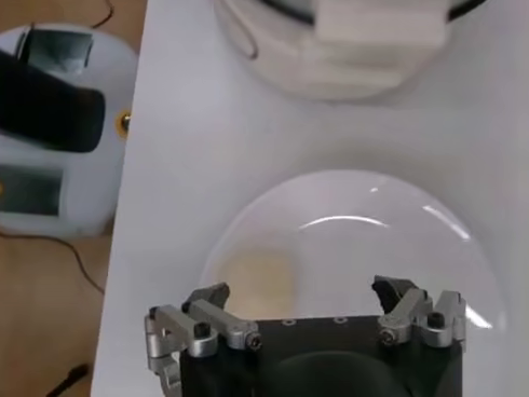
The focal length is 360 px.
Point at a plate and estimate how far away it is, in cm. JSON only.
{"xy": [410, 227], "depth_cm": 38.6}
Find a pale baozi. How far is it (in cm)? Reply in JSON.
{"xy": [257, 284], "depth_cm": 35.4}
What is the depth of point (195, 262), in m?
0.374
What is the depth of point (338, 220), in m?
0.382
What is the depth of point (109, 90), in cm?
91.1
